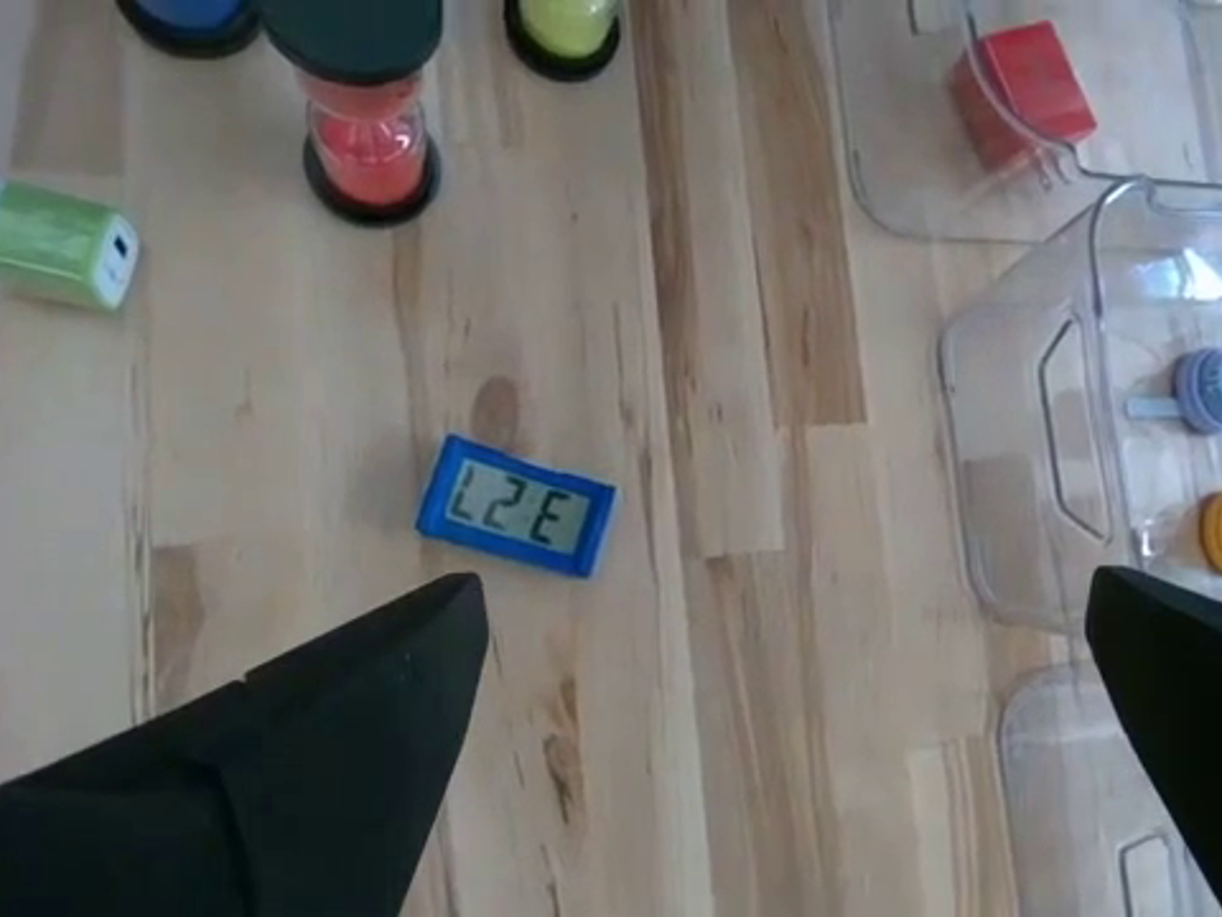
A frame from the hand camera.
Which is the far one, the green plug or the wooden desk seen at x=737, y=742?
the wooden desk
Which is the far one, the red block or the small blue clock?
the red block
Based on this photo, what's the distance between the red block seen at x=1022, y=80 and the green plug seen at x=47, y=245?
37.4cm
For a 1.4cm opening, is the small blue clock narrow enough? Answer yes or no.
no
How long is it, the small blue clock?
6.3cm
